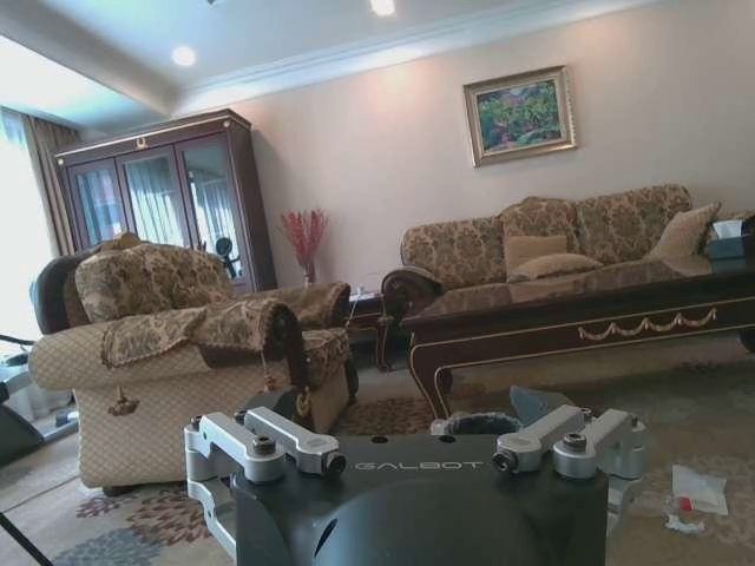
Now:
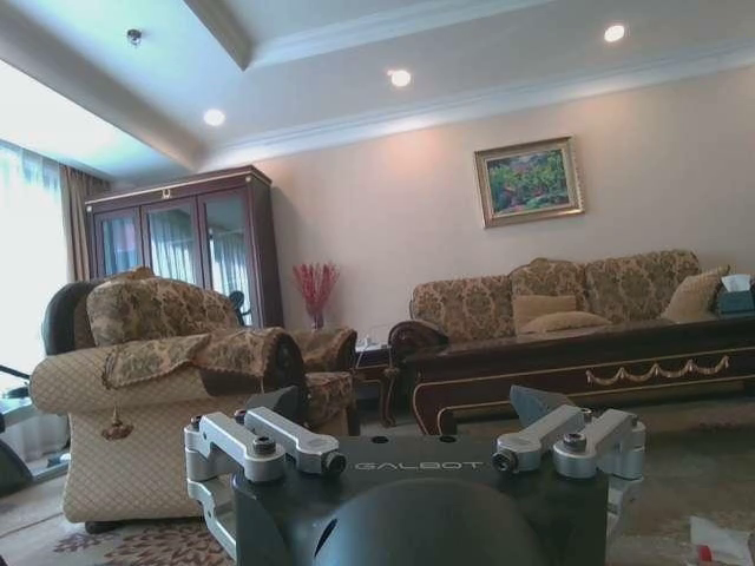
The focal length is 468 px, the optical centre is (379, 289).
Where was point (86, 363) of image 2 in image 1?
[83, 342]
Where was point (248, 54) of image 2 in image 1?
out of view
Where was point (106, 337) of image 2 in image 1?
[100, 314]
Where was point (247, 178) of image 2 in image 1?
[225, 123]
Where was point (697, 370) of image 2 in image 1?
[686, 323]
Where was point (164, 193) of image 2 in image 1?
[139, 143]
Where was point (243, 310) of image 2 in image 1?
[232, 257]
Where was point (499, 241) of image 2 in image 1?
[490, 179]
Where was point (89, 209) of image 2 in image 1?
[60, 162]
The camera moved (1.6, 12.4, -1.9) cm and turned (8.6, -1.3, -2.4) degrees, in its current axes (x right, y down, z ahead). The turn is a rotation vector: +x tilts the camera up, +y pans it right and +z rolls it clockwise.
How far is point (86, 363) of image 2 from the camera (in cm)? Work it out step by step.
Match in image 1: (83, 342)
Lens distortion: small
Corrected for the turn = (83, 342) rotated by (-8.6, 1.3, 2.4) degrees = (87, 401)
Disparity in y = 401 - 363 = 38 px
Pixels from centre = 401 - 289 = 112 px
Depth = (focal length * move down - pixels from centre * move ahead) / disparity = (468 * 12.4 - 112 * (-1.9)) / 38 = (5803.2 - (-212.8)) / 38 = 6016 / 38 = 158.3 cm
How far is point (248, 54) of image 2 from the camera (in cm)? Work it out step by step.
Match in image 1: out of view, so can't triangulate
Depth by eye ≈ 313.5 cm
